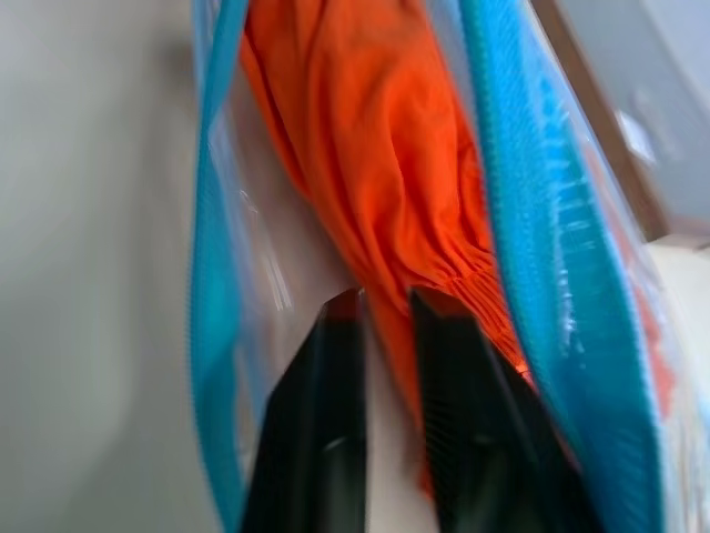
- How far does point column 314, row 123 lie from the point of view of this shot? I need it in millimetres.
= 128
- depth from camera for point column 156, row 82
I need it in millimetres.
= 155
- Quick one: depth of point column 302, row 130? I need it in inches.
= 5.2
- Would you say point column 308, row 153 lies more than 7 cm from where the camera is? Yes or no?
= Yes.
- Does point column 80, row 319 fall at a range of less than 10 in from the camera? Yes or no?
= Yes.
